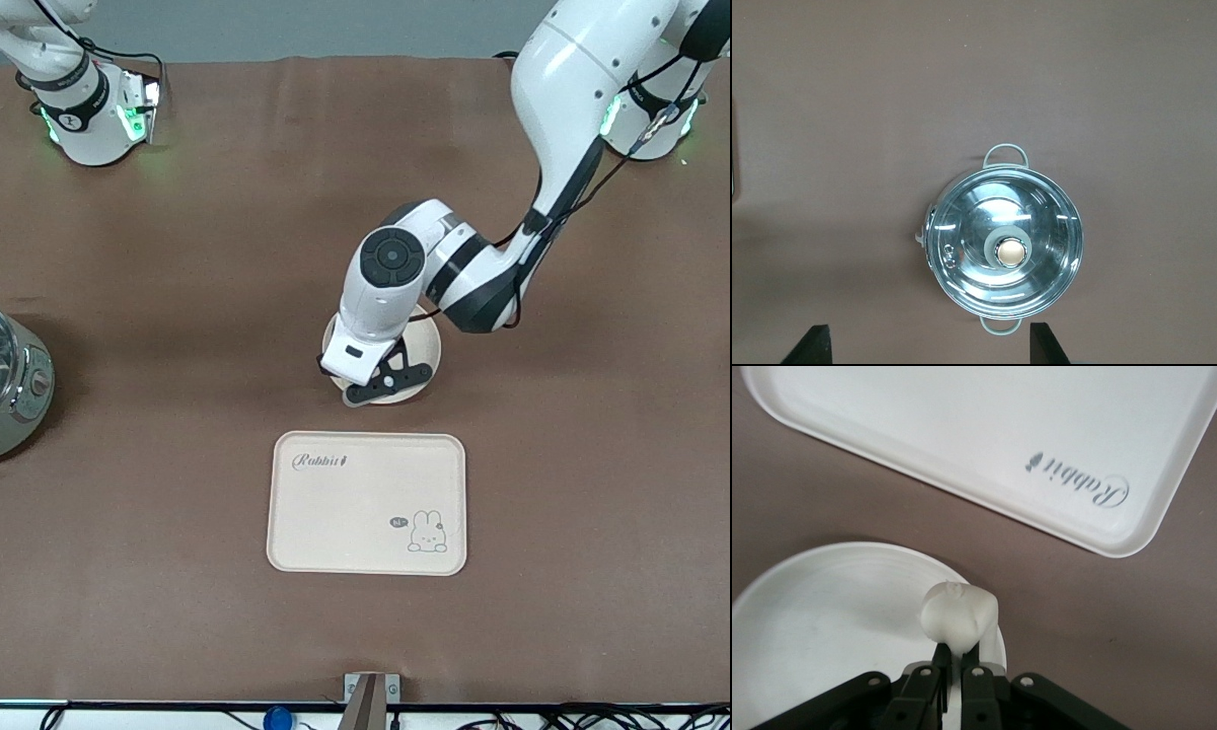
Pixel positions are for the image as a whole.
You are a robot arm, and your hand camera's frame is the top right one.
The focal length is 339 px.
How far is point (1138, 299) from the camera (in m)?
0.67
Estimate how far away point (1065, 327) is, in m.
0.67
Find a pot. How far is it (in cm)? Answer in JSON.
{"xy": [1003, 250], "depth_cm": 48.1}
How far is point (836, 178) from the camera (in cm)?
64.6
